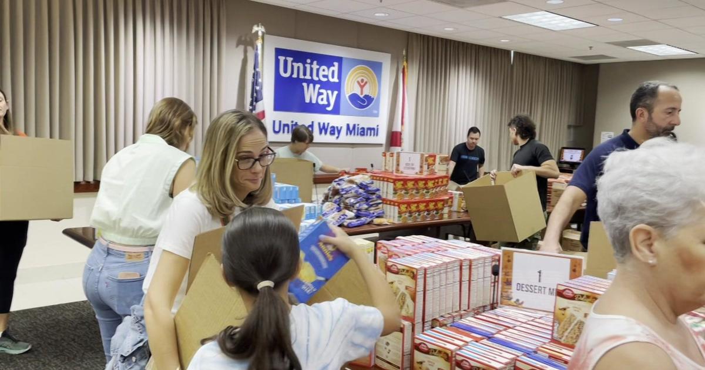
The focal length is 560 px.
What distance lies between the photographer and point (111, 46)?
17.0 feet

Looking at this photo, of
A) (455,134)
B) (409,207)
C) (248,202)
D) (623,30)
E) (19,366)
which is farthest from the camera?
(455,134)

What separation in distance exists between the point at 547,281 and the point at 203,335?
1.12 m

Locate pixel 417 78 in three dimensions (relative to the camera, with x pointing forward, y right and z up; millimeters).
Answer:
(7941, 925, 1511)

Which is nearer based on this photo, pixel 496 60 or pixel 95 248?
pixel 95 248

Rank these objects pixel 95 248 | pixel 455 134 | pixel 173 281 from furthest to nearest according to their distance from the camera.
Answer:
pixel 455 134 → pixel 95 248 → pixel 173 281

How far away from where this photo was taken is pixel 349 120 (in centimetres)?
730

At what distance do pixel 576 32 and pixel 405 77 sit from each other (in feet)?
7.40

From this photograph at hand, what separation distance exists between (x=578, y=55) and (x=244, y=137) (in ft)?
29.5

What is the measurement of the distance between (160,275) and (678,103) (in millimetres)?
2387

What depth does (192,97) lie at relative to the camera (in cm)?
585

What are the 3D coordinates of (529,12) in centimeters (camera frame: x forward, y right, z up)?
(600, 190, 186)

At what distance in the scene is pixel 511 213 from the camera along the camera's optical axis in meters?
3.52

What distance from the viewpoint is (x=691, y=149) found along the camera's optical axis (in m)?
0.93

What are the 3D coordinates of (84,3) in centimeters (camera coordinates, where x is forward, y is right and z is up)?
(503, -242, 164)

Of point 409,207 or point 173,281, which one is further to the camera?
point 409,207

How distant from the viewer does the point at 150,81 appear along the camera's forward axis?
547 centimetres

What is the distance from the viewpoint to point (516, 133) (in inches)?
192

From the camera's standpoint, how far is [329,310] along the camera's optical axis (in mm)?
1219

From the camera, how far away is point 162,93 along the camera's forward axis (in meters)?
5.61

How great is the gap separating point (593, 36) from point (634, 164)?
23.8 ft

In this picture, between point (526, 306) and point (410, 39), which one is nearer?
point (526, 306)

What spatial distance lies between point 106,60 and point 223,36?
128cm
